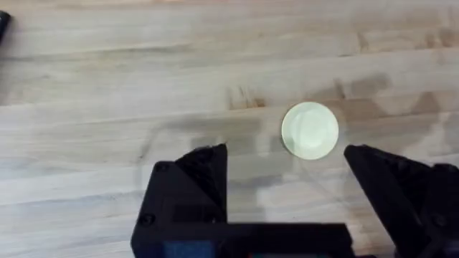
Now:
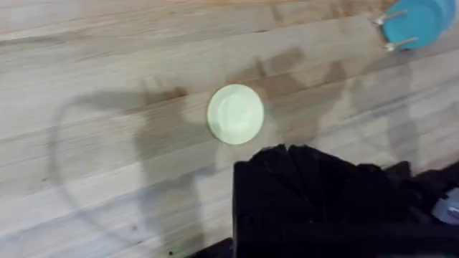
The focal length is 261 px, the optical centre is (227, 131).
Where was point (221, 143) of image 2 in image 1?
[291, 156]
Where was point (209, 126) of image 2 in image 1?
[282, 137]
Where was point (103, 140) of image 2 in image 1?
[189, 135]
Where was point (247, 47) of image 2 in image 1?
[328, 69]
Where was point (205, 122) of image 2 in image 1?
[278, 133]
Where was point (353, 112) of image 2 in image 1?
[446, 150]
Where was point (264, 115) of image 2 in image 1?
[338, 136]
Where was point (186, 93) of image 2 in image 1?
[264, 104]
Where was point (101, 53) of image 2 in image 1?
[200, 63]
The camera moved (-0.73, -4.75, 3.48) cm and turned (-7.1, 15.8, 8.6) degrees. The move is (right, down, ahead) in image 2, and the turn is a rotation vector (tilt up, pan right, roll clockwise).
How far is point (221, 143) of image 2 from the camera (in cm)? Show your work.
Same point in image 1: (291, 156)
Lens distortion: small
Without the rotation = (291, 156) rotated by (7.1, -15.8, -8.6) degrees = (218, 119)
Parallax in y = 119 - 143 = -24 px
Pixels from centre = 119 - 131 = -12 px
Depth = (focal length * move down - pixels from centre * move ahead) / parallax = (261 * (-4.75) - (-12) * 3.48) / (-24) = (-1239.75 - (-41.76)) / (-24) = -1197.99 / (-24) = 49.9 cm
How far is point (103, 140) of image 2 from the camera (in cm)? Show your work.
Same point in image 1: (189, 135)
Lens distortion: small
Without the rotation = (189, 135) rotated by (7.1, -15.8, -8.6) degrees = (109, 113)
Parallax in y = 113 - 140 = -27 px
Pixels from centre = 113 - 131 = -18 px
Depth = (focal length * move down - pixels from centre * move ahead) / parallax = (261 * (-4.75) - (-18) * 3.48) / (-27) = (-1239.75 - (-62.64)) / (-27) = -1177.11 / (-27) = 43.6 cm
